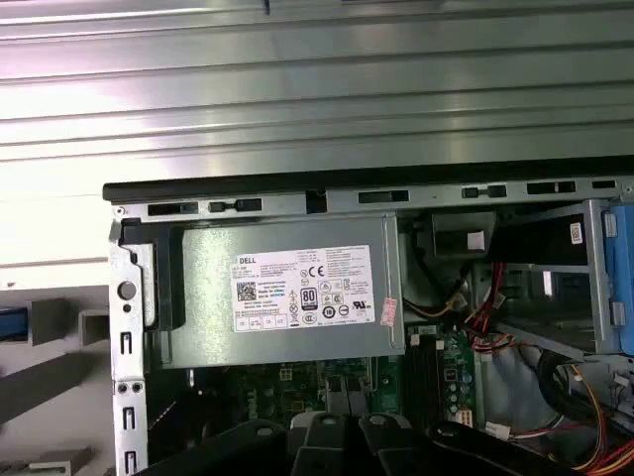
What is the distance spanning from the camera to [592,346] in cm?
22.5

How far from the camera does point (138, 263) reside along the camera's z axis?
0.20 meters

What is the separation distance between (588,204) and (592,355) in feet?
0.28

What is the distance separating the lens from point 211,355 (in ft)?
0.70

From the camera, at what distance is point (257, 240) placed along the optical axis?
0.21 metres

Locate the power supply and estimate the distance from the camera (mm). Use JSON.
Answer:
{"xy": [288, 288], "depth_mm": 215}

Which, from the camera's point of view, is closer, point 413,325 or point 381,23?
point 413,325

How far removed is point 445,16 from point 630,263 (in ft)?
0.98

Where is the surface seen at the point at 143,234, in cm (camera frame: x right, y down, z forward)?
(-9.1, -0.4, 20.5)

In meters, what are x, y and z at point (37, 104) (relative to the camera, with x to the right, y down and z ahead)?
(-0.272, -0.134, 0.376)

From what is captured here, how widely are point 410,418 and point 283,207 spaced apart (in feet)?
0.80

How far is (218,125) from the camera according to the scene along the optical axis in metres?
0.38

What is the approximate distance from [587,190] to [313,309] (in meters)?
0.16

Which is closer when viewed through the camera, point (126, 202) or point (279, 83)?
point (126, 202)

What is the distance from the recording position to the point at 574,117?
1.263ft

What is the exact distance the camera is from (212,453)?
9.6 centimetres

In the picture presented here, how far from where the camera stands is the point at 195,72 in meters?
0.38
